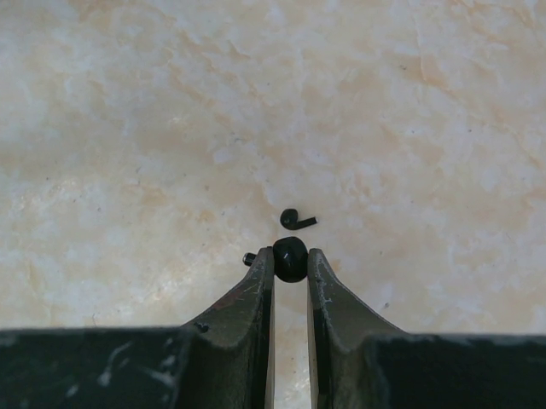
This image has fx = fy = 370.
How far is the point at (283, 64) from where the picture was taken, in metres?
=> I'd say 0.347 metres.
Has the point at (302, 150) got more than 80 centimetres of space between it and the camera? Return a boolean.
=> false
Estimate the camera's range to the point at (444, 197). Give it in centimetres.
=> The point at (444, 197) sits about 31.9 centimetres away.
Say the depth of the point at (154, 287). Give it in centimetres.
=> Somewhere near 30.9 centimetres.
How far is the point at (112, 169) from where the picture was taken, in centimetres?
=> About 33.0 centimetres from the camera.
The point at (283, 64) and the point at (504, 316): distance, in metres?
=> About 0.299 metres apart.
